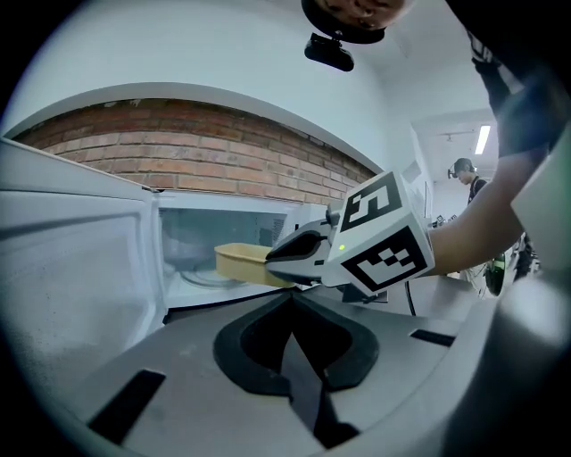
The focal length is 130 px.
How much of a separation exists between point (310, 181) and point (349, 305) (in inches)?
24.16

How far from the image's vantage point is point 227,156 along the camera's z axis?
48.7cm

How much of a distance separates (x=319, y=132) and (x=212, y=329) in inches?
32.76

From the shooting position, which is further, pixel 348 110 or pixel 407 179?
pixel 407 179

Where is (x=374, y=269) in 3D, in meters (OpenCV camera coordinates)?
(0.075, 0.036, 0.102)

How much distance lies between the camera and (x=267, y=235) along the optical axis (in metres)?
0.42

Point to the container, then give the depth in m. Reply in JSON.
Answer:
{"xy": [239, 261], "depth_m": 0.201}

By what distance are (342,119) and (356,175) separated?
43.9 cm

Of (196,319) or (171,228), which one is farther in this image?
(171,228)

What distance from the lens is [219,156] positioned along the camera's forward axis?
471mm

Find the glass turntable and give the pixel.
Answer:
[207, 279]

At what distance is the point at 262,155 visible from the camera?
1.841ft

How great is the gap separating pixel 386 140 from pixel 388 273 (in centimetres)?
146.6

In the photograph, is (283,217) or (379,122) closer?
(283,217)

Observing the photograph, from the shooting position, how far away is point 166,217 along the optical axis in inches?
11.58

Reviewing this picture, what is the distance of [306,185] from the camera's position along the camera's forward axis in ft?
2.30

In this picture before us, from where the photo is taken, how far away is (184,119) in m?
0.37

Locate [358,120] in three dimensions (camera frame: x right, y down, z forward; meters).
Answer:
(0.474, -0.719, 0.697)

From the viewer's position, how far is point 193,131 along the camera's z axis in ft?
1.31
